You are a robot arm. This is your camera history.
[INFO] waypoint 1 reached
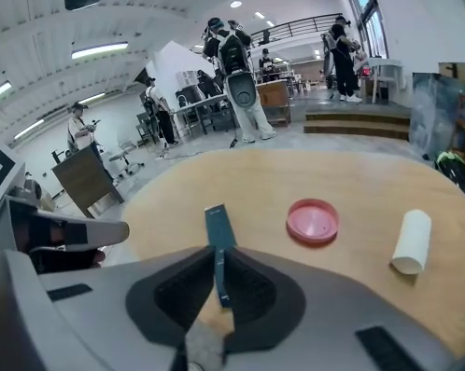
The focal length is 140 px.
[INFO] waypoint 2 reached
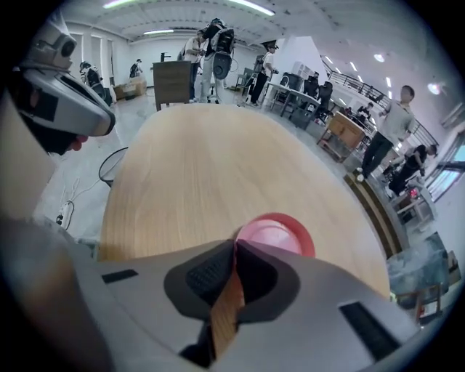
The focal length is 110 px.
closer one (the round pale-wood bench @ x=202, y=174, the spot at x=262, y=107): round pale-wood bench @ x=202, y=174
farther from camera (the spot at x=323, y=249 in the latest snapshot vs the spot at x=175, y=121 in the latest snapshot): spot at x=175, y=121 in the latest snapshot
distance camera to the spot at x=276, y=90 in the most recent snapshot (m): 2.70
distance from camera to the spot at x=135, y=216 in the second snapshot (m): 0.10
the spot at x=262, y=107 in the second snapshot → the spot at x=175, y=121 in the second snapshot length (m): 3.48
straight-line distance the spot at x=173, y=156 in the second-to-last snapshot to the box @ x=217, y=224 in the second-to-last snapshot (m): 2.43
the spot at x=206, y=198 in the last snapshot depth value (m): 0.14
